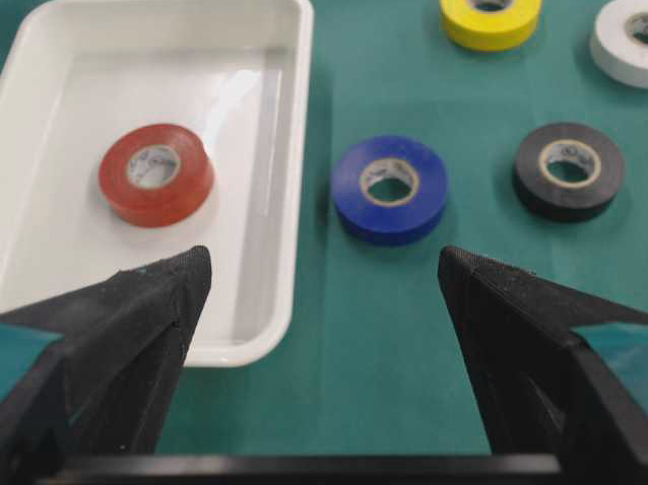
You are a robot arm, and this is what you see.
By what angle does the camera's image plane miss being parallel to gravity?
60°
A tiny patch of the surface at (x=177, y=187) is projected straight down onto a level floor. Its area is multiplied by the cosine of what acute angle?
9°
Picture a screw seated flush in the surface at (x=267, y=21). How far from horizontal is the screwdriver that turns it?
16°
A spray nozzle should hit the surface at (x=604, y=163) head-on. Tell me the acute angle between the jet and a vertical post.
5°
